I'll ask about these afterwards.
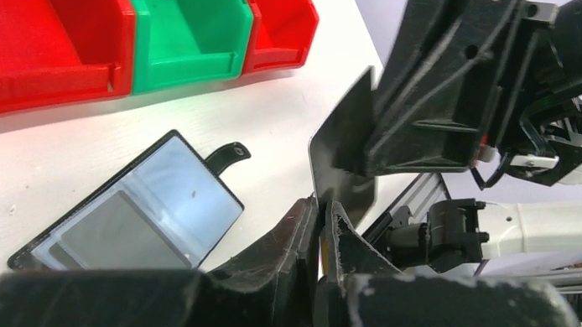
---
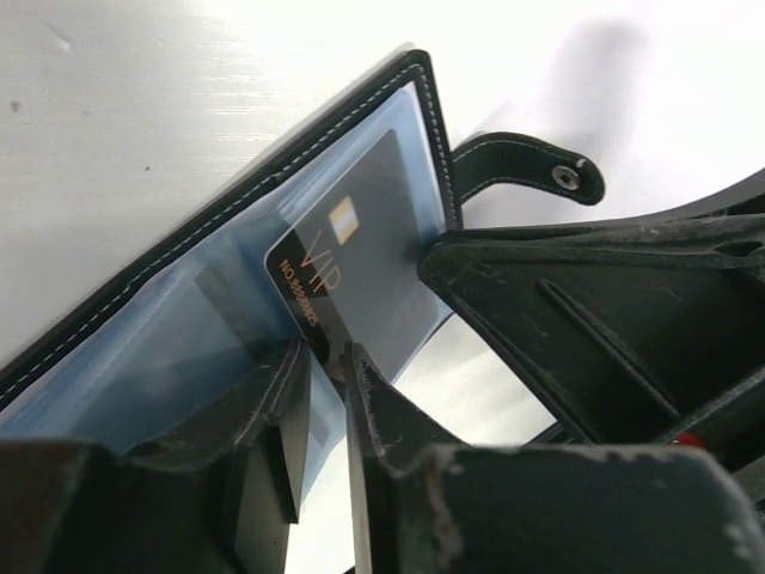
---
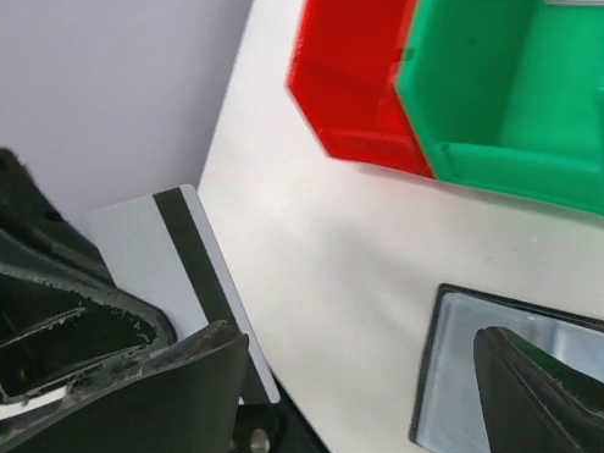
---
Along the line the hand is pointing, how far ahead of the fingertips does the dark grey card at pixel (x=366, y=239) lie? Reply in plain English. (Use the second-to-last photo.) Something like 2.3 cm.
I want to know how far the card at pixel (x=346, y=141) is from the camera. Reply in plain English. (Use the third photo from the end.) Roughly 15.6 cm from the viewpoint.
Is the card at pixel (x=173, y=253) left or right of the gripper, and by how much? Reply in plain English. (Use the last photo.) That's 6.6 cm to the left.
